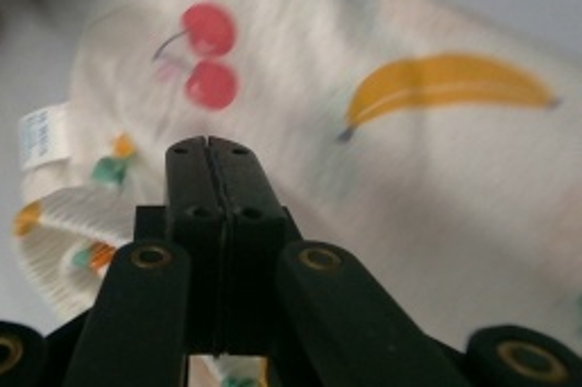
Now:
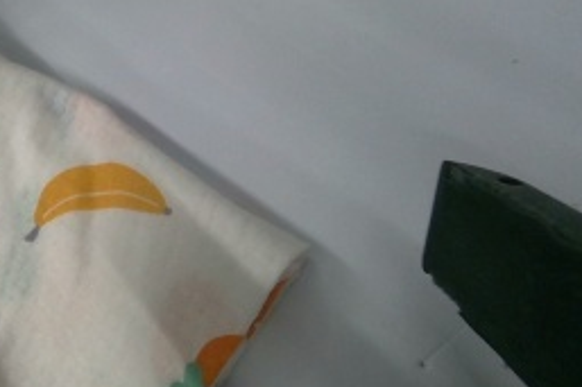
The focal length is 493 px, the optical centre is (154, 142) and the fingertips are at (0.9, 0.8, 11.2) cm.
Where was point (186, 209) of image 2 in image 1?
out of view
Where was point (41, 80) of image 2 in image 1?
out of view
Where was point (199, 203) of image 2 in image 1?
out of view
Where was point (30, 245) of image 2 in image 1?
[344, 147]
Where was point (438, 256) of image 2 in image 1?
out of view
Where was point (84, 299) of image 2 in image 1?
[427, 203]
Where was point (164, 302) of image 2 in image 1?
[554, 206]
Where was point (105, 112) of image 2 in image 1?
out of view
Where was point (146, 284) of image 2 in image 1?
[521, 186]
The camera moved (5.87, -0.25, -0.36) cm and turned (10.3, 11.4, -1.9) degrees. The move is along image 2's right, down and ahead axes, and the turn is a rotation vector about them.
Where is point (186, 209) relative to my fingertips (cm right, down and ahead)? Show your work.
Same point in image 1: out of view, so can't triangulate
Depth by eye ≈ 11.9 cm
Right of the camera = (x − centre x) × depth / focal length = (186 − 154) × 11.9 / 493 = 0.8 cm
Down from the camera = (y − centre y) × depth / focal length = (209 − 142) × 11.9 / 493 = 1.6 cm
From the fingertips = (right, down, depth) − fingertips = (0.8, 1.6, 11.9) − (0.9, 0.8, 11.2) = (-0.1, 0.8, 0.7) cm
If I closed now, would that point be between the fingertips? yes
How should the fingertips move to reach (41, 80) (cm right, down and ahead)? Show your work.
Same point in image 1: out of view, so can't triangulate
Depth by eye ≈ 15.3 cm
Right of the camera = (x − centre x) × depth / focal length = (41 − 154) × 15.3 / 493 = -3.5 cm
Down from the camera = (y − centre y) × depth / focal length = (80 − 142) × 15.3 / 493 = -1.9 cm
From the fingertips = (right, down, depth) − fingertips = (-3.5, -1.9, 15.3) − (0.9, 0.8, 11.2) = (-4.4, -2.7, 4.1) cm
If I closed now, would that point be between the fingertips? no
